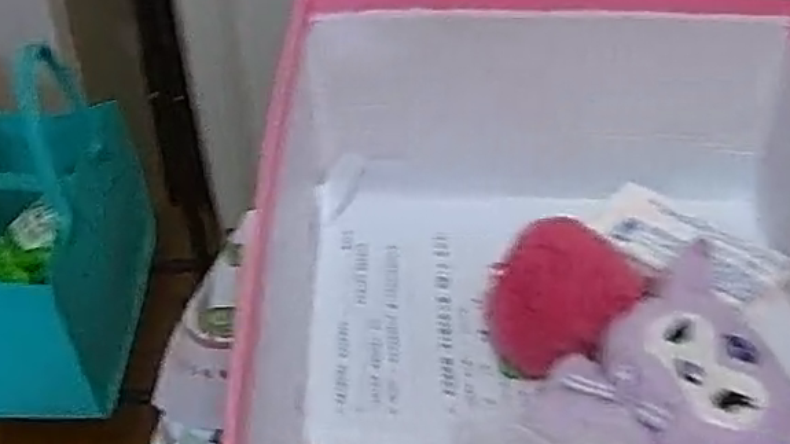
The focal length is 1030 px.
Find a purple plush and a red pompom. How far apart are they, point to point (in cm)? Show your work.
Purple plush: pixel (690, 397), depth ≈ 33.6 cm
Red pompom: pixel (561, 285), depth ≈ 37.6 cm
Gap in the image plane ≈ 5.5 cm
Depth gap = 37.6 - 33.6 = 4.0 cm
Straight-line distance = sqrt(gap in the image plane^2 + depth gap^2) = sqrt(5.5^2 + 4.0^2) = 6.8 cm
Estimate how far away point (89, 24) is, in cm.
116.4
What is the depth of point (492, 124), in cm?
42.9
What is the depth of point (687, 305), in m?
0.366
